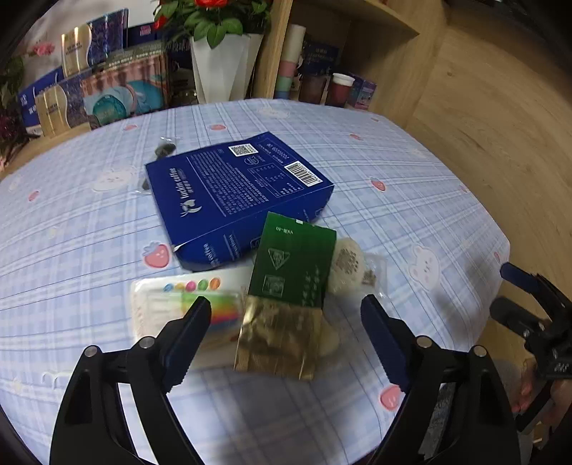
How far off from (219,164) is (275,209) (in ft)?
0.255

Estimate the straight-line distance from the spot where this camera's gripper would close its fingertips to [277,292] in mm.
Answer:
11

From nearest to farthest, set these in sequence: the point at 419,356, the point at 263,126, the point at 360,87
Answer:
1. the point at 419,356
2. the point at 263,126
3. the point at 360,87

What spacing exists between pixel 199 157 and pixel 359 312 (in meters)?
0.207

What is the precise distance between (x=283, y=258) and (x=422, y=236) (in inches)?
8.27

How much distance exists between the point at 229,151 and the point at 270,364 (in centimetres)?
19.9

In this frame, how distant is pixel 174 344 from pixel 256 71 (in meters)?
0.588

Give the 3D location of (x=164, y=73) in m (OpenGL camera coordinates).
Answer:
(-0.259, 0.353, -0.322)

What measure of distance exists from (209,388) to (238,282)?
0.268ft

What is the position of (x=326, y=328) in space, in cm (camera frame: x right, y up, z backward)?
(3.1, -6.7, -15.1)

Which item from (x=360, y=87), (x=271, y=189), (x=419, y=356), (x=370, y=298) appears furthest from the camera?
(x=360, y=87)

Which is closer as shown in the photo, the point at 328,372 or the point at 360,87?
the point at 328,372

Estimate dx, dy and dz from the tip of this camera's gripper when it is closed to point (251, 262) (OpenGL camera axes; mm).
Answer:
(-27, 14, -48)

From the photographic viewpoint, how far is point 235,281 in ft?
0.522

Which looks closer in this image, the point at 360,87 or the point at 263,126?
the point at 263,126

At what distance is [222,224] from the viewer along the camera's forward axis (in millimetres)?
150

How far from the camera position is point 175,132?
11.79 inches

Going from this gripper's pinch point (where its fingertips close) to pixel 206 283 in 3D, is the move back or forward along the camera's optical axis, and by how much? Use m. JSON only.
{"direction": "forward", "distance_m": 0.023}

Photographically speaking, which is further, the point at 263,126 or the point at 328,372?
the point at 263,126

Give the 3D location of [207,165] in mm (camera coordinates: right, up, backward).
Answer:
(-73, 68, -192)

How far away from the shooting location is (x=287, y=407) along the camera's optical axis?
118 mm

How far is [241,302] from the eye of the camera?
0.152 metres

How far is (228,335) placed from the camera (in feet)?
0.456

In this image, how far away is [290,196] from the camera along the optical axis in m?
0.182

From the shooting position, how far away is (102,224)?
17.3 cm

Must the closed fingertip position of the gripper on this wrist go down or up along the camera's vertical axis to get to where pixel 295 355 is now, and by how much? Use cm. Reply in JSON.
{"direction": "down", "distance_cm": 4.4}

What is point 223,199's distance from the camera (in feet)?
0.547
